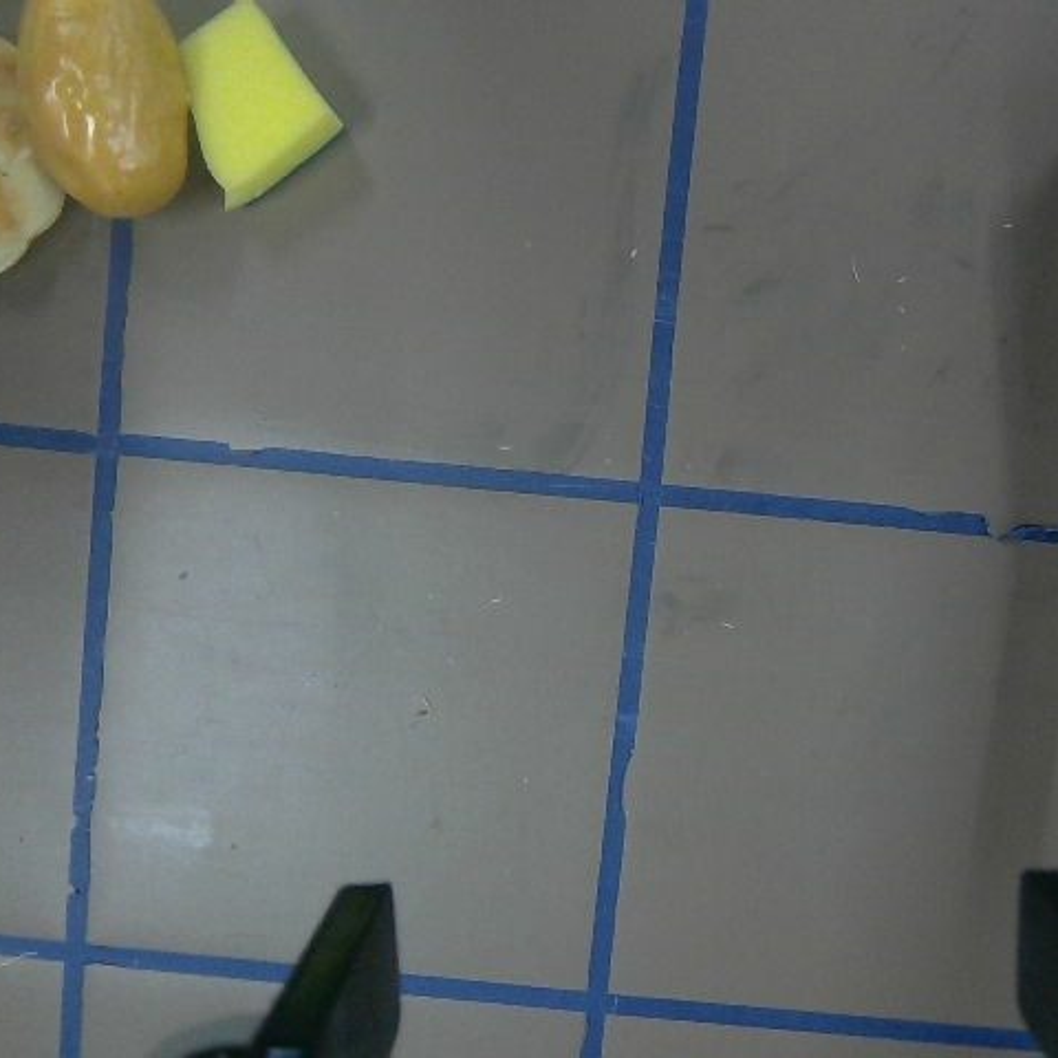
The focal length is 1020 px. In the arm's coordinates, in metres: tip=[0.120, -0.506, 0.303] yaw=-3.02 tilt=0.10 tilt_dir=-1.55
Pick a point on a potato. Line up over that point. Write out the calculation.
Potato: at (102, 82)
Where the gripper would land: (651, 657)
Gap right in the picture ~ -0.211 m
Gap up in the picture ~ 0.237 m
Picture right, in the arm's axes = (cos(yaw), sin(yaw)) = (cos(-3.02), sin(-3.02)) = (-0.993, -0.121)
Picture up, in the arm's axes = (-sin(yaw), cos(yaw)) = (0.121, -0.993)
Move = gap right * picture right + gap up * picture up = -0.211 * (-0.993, -0.121) + 0.237 * (0.121, -0.993) = (0.238, -0.210) m
Goal = tip + move = (0.120, -0.506) + (0.238, -0.210) = (0.358, -0.716) m
Distance to move = sqrt(0.238**2 + (-0.210)**2) = 0.317 m
Lined up to begin with (within 0.02 m)? 0.317 >= 0.02, so no
